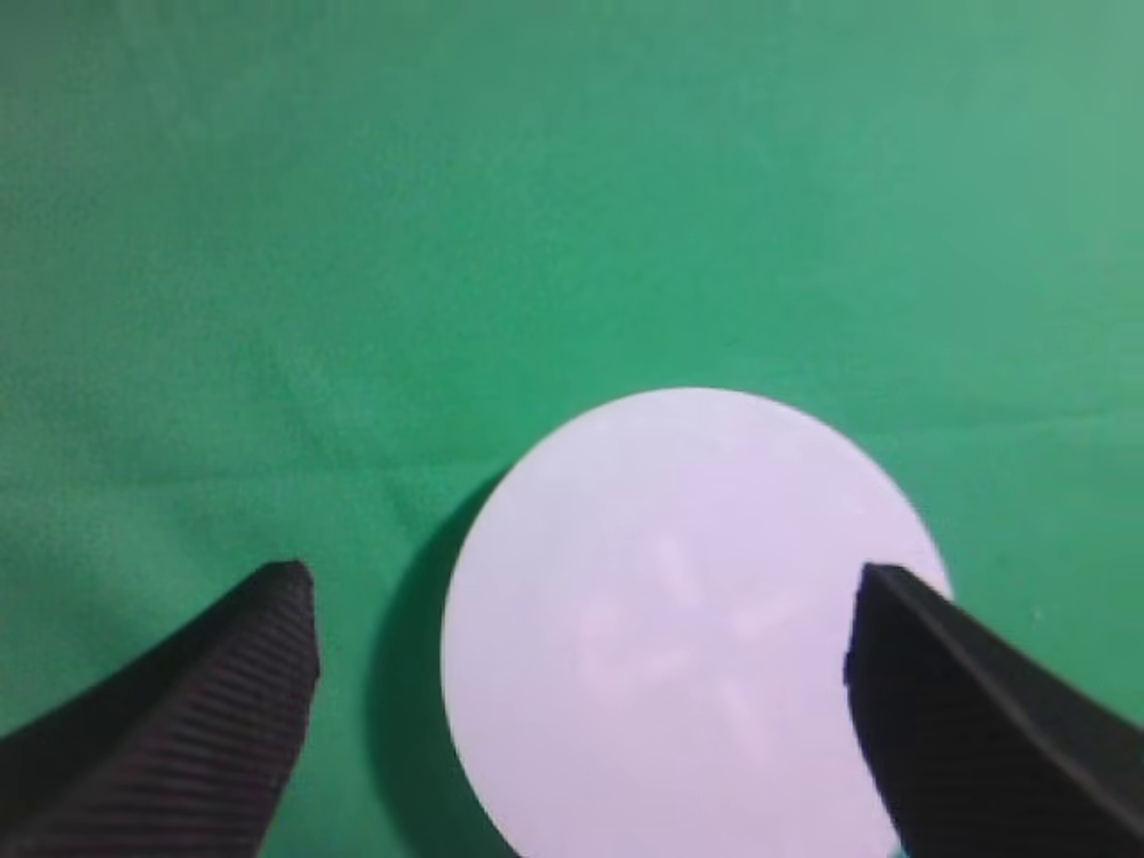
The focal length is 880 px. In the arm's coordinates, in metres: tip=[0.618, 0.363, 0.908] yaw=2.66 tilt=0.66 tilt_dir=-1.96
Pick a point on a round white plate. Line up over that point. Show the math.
Round white plate: pixel (649, 612)
Spot straight below the gripper: (608, 644)
Gap right in the image ≈ 0.010 m
Gap up in the image ≈ 0.007 m
Image right, in the arm's axes = (cos(yaw), sin(yaw)) = (cos(2.66), sin(2.66)) = (-0.886, 0.463)
Image up, in the arm's axes = (-sin(yaw), cos(yaw)) = (-0.463, -0.886)
Move = gap right · image right + gap up · image up = 0.010 · (-0.886, 0.463) + 0.007 · (-0.463, -0.886) = (-0.012, -0.002) m
Target = tip + move = (0.618, 0.363) + (-0.012, -0.002) = (0.606, 0.361) m
Length of the move = √((-0.012)² + (-0.002)²) = 0.012 m
Lined up to begin with (within 0.02 m)? 0.012 < 0.02, so yes
